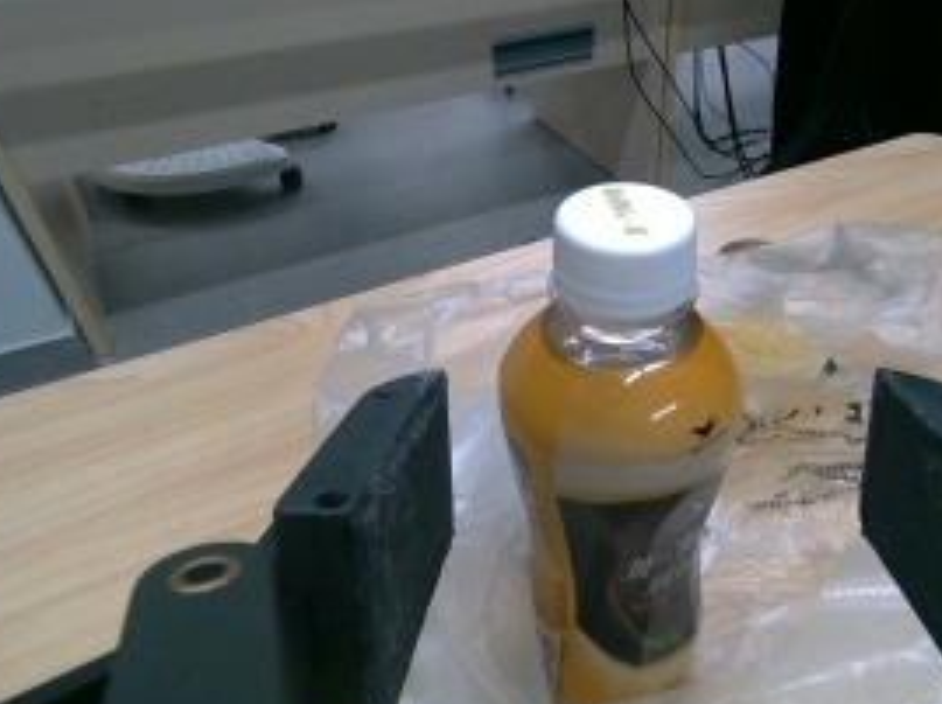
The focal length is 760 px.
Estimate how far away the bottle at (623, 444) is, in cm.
17.1
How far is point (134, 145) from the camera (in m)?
1.178
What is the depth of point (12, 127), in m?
1.084
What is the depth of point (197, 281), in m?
1.493
